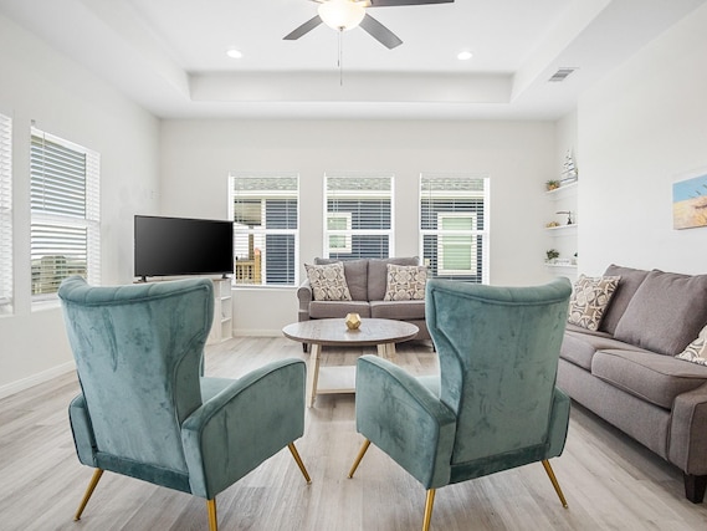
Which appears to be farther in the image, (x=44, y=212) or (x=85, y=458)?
(x=44, y=212)

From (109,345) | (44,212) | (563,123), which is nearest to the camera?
(109,345)

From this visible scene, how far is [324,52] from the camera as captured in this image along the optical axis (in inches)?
168

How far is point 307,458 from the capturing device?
7.12ft

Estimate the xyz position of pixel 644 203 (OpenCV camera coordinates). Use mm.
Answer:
(2483, -531, 3537)

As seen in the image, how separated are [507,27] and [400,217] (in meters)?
2.49

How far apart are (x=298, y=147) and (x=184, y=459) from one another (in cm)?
469

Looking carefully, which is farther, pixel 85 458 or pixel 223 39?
pixel 223 39

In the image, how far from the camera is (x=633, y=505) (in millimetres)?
1702

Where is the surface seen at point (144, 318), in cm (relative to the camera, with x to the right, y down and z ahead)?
(-65, 17, 136)

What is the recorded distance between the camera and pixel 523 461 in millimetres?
1627

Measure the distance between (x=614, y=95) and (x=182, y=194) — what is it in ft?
16.6

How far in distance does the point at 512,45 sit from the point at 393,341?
3192mm

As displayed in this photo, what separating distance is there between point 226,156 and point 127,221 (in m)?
1.52

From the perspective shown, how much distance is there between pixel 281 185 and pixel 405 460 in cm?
466

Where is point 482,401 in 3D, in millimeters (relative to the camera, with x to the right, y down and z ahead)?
(453, 473, 1473)

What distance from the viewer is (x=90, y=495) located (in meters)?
1.68

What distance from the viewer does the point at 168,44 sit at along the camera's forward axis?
4144 mm

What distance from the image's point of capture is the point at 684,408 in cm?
172

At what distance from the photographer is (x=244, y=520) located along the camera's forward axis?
1.66 meters

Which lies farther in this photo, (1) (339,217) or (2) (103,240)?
(1) (339,217)

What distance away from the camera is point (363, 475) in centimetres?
199

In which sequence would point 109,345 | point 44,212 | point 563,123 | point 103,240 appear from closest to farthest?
point 109,345, point 44,212, point 103,240, point 563,123
